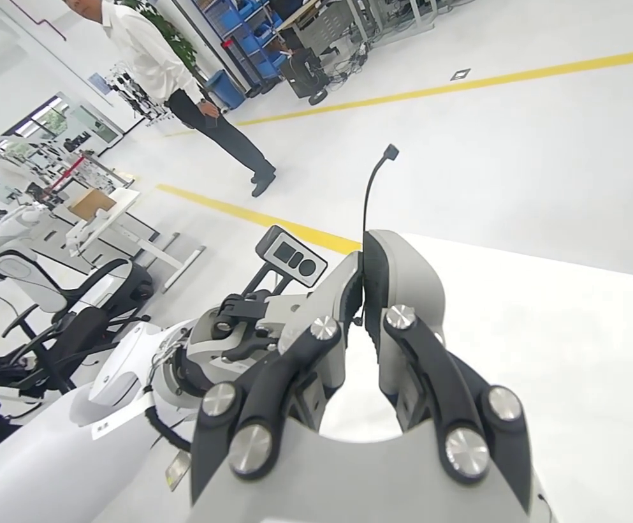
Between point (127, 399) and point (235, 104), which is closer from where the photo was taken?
point (127, 399)

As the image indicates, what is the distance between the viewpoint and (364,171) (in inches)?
78.71

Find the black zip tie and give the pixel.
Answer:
[390, 153]

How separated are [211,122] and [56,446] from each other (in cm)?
237.4

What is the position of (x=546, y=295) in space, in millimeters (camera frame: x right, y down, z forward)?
(319, 47, 346)

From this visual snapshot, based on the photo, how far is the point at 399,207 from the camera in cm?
160.0

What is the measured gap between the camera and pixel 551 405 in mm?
288

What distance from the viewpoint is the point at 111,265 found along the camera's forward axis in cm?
270.3

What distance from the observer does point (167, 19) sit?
4571 millimetres

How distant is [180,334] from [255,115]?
15.906 ft

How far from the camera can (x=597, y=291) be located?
31.2 cm

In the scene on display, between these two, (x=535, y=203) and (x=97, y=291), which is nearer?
(x=535, y=203)

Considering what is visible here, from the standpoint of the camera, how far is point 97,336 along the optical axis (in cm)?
201.5

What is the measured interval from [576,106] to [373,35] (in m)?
3.157

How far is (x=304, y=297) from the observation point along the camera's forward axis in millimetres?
180

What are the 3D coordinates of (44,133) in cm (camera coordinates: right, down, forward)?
(-438.4, -214.3, 541.1)

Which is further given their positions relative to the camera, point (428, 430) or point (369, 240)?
point (369, 240)

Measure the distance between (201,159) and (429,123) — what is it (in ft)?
12.011
